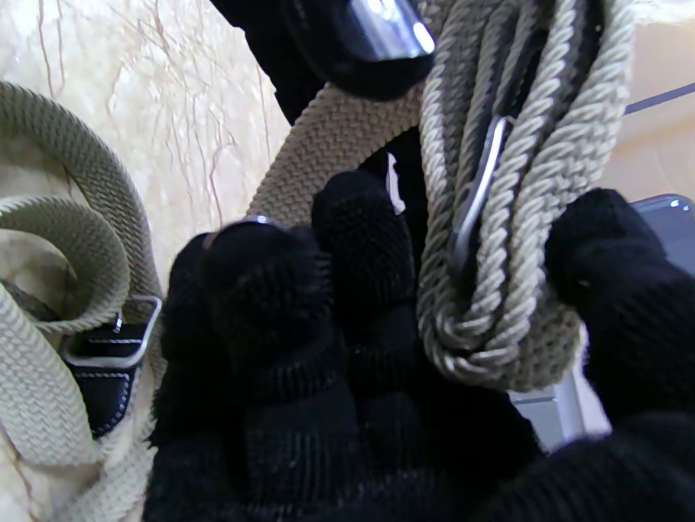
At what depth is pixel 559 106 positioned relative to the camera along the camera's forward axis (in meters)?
0.084

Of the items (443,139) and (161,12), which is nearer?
(443,139)

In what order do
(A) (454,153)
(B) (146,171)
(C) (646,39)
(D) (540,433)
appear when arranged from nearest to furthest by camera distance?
(A) (454,153) < (B) (146,171) < (D) (540,433) < (C) (646,39)

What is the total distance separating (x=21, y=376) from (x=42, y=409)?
1.9cm

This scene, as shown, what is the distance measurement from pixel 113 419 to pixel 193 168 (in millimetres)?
207

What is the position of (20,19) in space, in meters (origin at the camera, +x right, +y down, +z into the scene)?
(-0.183, -0.136, 0.254)

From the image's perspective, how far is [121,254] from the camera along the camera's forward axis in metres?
0.238

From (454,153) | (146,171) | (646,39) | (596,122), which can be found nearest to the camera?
(596,122)

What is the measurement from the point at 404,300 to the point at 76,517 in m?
0.214

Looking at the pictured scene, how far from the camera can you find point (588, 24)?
0.276ft

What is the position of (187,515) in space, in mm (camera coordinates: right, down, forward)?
(-27, 44, 75)

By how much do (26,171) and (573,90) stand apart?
26.7cm

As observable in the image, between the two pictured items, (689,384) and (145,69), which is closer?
(689,384)

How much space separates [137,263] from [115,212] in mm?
34

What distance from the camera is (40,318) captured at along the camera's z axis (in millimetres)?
231

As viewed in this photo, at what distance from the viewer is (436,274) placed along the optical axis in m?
0.091

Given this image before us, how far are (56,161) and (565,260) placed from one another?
27.8 cm

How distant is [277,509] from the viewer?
6.9cm

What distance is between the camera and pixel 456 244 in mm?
88

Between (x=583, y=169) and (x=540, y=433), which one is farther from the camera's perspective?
(x=540, y=433)

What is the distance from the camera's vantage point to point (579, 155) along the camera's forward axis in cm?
8.2

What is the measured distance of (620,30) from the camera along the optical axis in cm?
8.2

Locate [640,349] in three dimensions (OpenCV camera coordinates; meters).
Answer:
(0.045, 0.014, 0.060)
